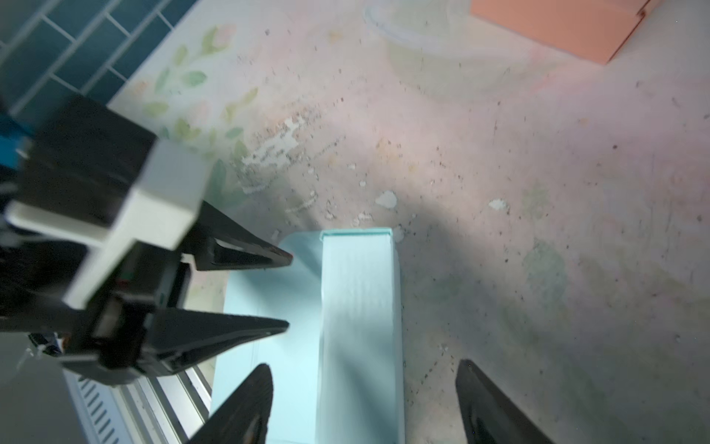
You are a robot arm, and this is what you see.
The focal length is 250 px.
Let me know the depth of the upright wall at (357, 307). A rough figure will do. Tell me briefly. I'd estimate 130mm.
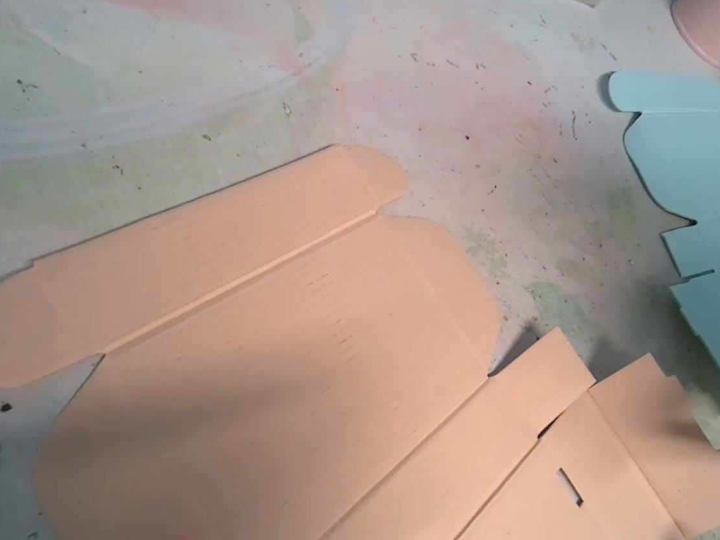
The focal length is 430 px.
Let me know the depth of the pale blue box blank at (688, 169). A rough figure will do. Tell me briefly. I'd estimate 377mm.
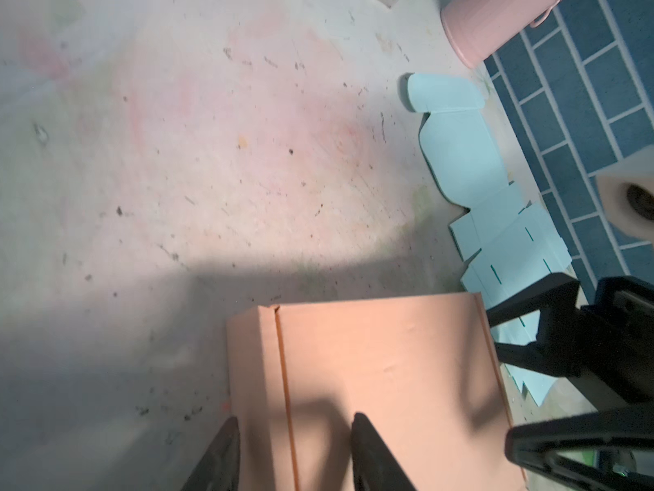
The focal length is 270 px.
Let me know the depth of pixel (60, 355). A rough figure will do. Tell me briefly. I'd estimate 80mm.
